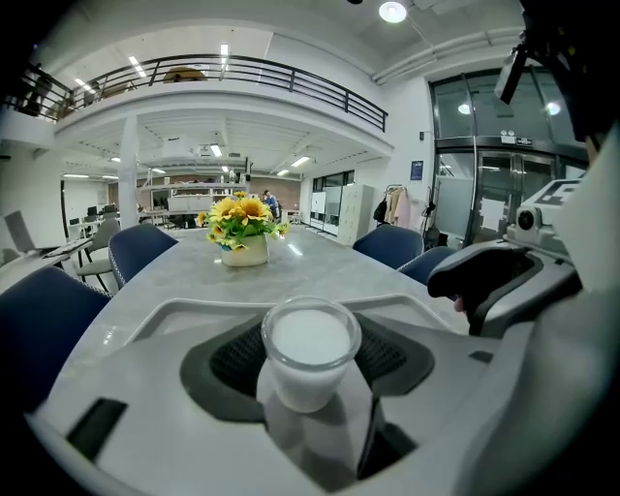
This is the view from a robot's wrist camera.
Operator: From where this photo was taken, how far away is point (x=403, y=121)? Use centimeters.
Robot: 261 centimeters.
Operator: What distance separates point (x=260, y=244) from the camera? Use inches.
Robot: 14 inches.
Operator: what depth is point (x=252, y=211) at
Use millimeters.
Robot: 338 millimeters.
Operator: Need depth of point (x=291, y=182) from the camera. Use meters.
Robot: 5.73 meters.
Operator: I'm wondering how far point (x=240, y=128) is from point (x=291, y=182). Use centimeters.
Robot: 322 centimeters.
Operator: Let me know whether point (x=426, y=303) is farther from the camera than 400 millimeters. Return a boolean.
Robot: False
